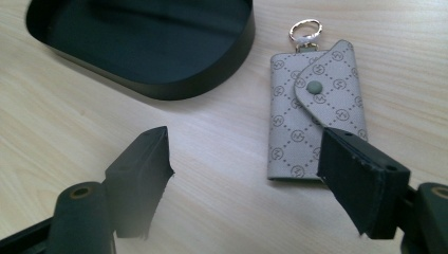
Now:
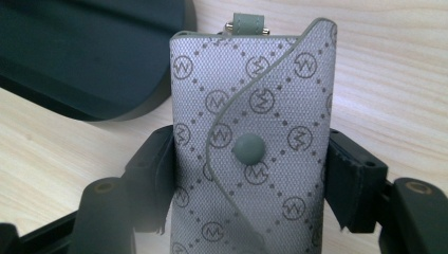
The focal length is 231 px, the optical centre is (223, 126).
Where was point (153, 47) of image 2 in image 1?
[216, 45]
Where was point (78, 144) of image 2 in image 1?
[127, 119]
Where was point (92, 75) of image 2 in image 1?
[157, 64]
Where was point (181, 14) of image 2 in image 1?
[242, 23]
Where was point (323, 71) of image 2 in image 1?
moved
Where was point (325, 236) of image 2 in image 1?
hidden
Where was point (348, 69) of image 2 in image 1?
[391, 63]
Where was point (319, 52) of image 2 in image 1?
moved
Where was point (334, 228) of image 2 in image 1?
hidden
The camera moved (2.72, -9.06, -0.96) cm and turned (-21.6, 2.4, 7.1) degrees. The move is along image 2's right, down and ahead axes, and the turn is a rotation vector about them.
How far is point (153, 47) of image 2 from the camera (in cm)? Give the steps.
Match in image 1: (216, 45)
Lens distortion: small
Corrected for the turn = (216, 45) rotated by (21.6, -2.4, -7.1) degrees = (184, -72)
Parallax in y = -72 - 47 = -119 px
Pixels from centre = -72 - 126 = -198 px
Depth = (focal length * move down - pixels from centre * move ahead) / parallax = (231 * (-9.06) - (-198) * (-0.96)) / (-119) = (-2092.86 - 190.08) / (-119) = -2282.94 / (-119) = 19.2 cm
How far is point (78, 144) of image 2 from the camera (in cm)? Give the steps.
Match in image 1: (127, 119)
Lens distortion: small
Corrected for the turn = (127, 119) rotated by (21.6, -2.4, -7.1) degrees = (101, 40)
Parallax in y = 40 - 144 = -104 px
Pixels from centre = 40 - 126 = -86 px
Depth = (focal length * move down - pixels from centre * move ahead) / parallax = (231 * (-9.06) - (-86) * (-0.96)) / (-104) = (-2092.86 - 82.56) / (-104) = -2175.42 / (-104) = 20.9 cm
